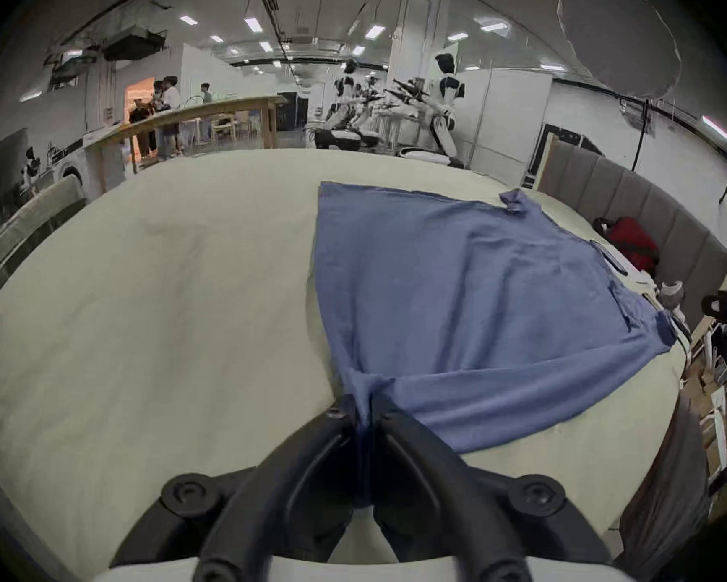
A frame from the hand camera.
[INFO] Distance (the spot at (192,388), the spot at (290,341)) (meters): 0.071
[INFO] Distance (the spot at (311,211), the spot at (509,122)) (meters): 3.269
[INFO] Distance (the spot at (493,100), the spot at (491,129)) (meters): 0.441
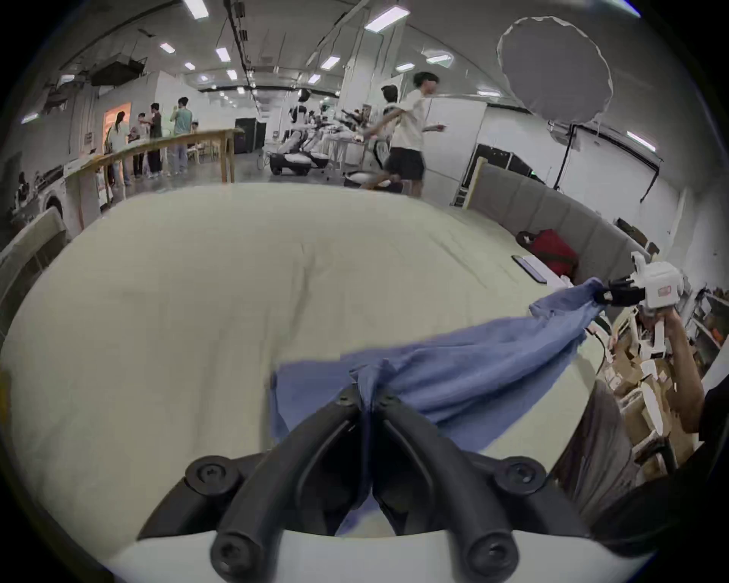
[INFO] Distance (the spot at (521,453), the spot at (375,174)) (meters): 2.749
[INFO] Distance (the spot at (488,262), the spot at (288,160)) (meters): 3.456
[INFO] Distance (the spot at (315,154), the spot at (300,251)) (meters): 4.710
